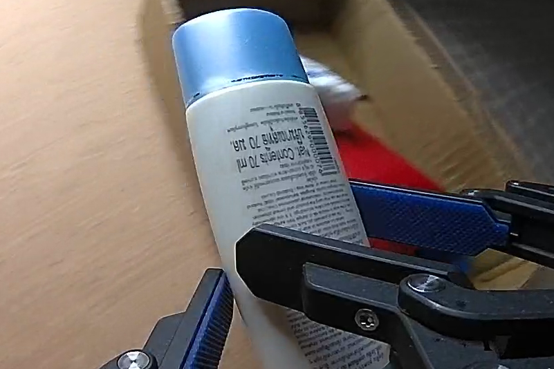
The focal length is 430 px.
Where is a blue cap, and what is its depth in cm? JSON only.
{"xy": [229, 47], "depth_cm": 12.4}
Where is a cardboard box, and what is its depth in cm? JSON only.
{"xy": [420, 110], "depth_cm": 30.5}
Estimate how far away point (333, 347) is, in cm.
10.9
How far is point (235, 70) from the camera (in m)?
0.12
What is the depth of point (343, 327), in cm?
8.3
